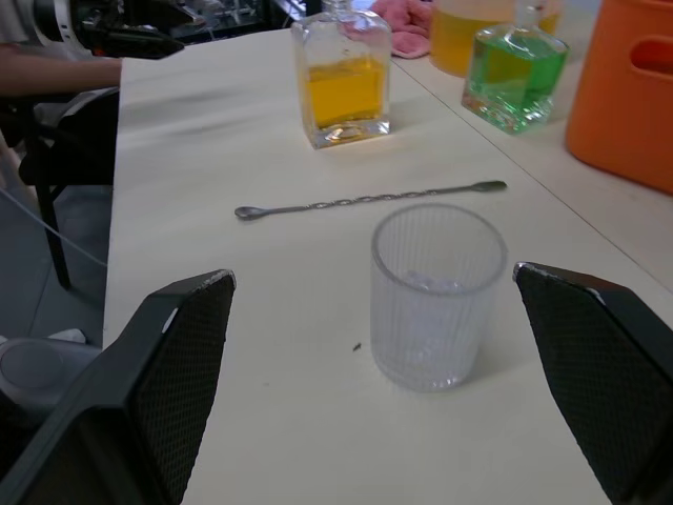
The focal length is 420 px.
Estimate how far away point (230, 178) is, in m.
0.417
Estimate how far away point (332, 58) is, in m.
0.401
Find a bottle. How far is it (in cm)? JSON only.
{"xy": [342, 42], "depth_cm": 40.0}
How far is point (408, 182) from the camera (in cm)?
40.3
